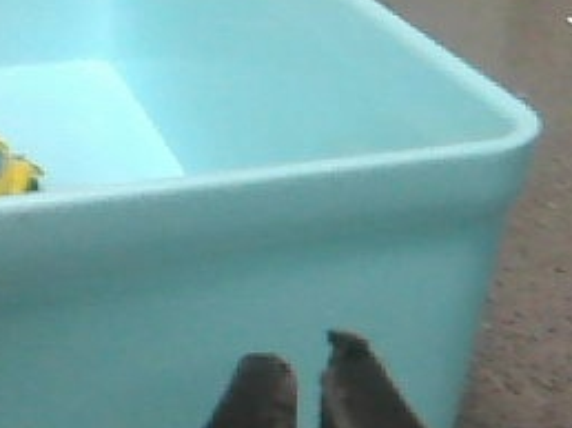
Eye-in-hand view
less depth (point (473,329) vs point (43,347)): Point (43,347).
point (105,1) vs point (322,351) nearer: Point (322,351).
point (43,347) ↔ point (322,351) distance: 2 inches.
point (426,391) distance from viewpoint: 8 inches.
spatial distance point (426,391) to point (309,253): 2 inches.
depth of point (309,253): 7 inches.
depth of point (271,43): 12 inches.
